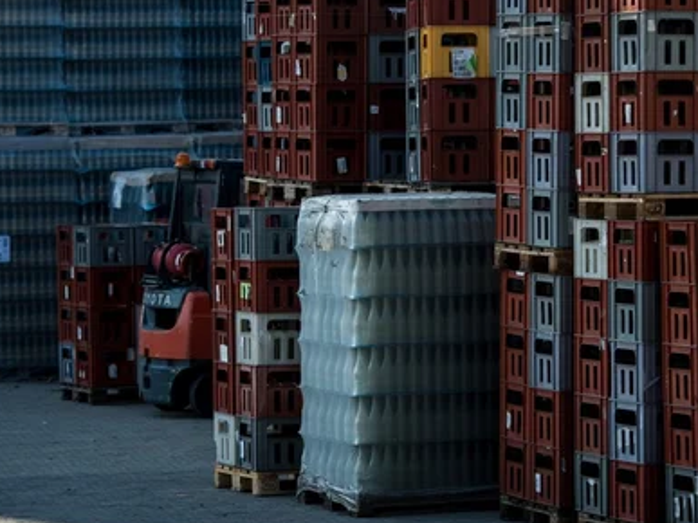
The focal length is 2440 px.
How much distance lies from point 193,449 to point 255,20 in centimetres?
331

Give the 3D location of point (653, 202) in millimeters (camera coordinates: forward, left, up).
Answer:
(13557, -1690, 325)

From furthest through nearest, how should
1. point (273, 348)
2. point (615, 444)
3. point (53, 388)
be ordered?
point (53, 388)
point (273, 348)
point (615, 444)

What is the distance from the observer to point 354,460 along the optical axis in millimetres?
14791

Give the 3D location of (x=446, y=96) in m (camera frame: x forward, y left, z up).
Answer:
(16.15, -0.64, 1.09)

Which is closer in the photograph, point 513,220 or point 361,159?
point 513,220

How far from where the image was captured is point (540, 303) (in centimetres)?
1421

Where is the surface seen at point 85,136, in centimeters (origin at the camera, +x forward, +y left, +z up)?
(2413, 260, 124)

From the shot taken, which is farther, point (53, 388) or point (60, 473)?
point (53, 388)

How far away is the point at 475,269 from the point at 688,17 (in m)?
2.27

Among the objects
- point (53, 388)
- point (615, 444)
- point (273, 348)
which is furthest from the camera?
point (53, 388)

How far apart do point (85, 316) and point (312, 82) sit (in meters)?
4.98

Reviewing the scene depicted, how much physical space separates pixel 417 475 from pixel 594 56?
2.84 meters

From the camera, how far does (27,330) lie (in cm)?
2366

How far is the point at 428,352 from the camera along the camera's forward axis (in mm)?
14862

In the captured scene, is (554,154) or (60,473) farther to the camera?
(60,473)

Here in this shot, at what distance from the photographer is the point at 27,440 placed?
62.5 ft

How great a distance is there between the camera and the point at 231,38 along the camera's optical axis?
80.4 feet

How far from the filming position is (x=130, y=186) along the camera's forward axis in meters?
22.7

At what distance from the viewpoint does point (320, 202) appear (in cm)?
1508

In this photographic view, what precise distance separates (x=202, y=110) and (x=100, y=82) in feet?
3.64

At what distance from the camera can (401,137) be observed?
17663 mm

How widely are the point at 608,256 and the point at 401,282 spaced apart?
1614 mm
